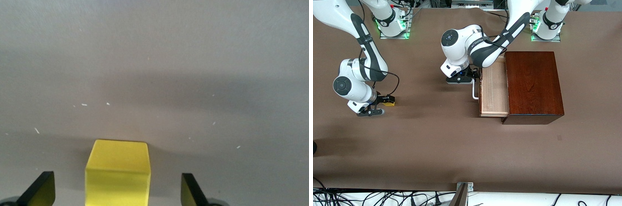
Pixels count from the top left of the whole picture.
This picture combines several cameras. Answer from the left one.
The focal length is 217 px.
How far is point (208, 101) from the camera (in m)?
0.197
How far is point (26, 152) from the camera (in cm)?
21.4
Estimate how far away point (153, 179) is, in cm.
22.0
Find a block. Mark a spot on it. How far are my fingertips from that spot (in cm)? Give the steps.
Where the fingertips would meet: pixel (120, 178), depth ≈ 16.4 cm
Block: pixel (117, 182), depth ≈ 16.4 cm
Ahead = object depth - fingertip depth = 16.4 - 16.4 = 0.0 cm
Right of the fingertips ≈ -0.2 cm
Down from the fingertips ≈ 0.4 cm
Total distance = sqrt(ahead^2 + right^2 + down^2) = sqrt(0.0^2 + (-0.2)^2 + 0.4^2) = 0.4 cm
